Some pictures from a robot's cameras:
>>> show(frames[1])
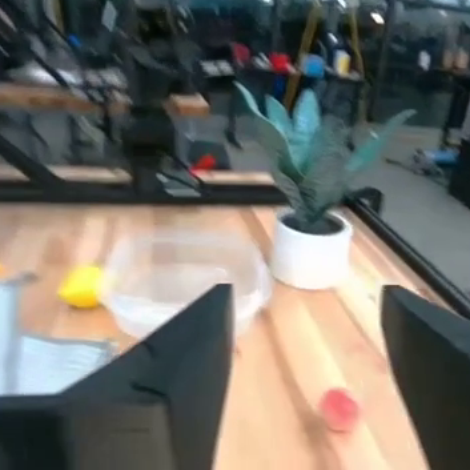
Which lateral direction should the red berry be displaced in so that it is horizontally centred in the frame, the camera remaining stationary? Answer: left
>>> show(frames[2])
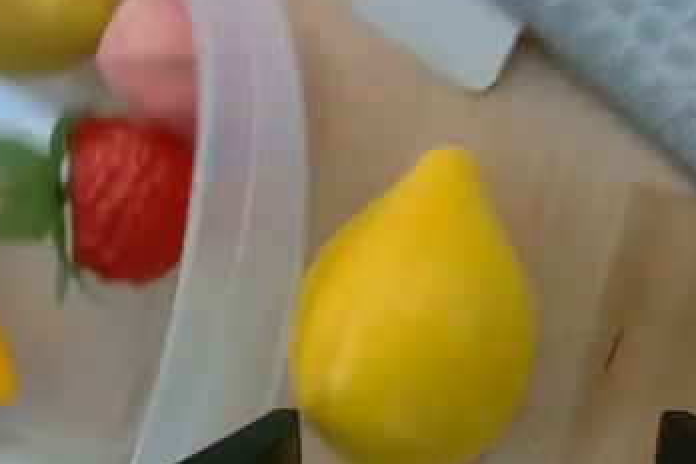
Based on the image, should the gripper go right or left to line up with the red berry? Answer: left
